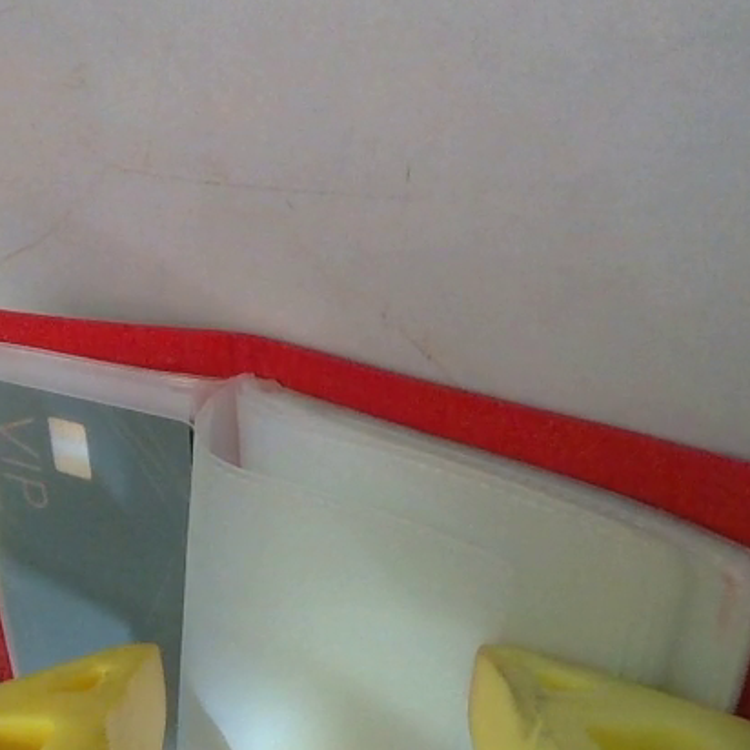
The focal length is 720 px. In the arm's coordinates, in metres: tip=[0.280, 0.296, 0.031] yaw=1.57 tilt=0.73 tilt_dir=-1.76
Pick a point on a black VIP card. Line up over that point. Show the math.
Black VIP card: at (84, 481)
Where the gripper would land: (390, 627)
Offset right in the image ≈ -0.059 m
Offset up in the image ≈ 0.009 m
Image right, in the arm's axes = (cos(yaw), sin(yaw)) = (cos(1.57), sin(1.57)) = (0.001, 1.000)
Image up, in the arm's axes = (-sin(yaw), cos(yaw)) = (-1.000, 0.001)
Move = offset right × image right + offset up × image up = -0.059 × (0.001, 1.000) + 0.009 × (-1.000, 0.001) = (-0.009, -0.059) m
Goal = tip + move = (0.280, 0.296) + (-0.009, -0.059) = (0.271, 0.237) m
Length of the move = √((-0.009)² + (-0.059)²) = 0.060 m
Lined up before moving (within 0.02 m)? 0.060 ≥ 0.02, so no
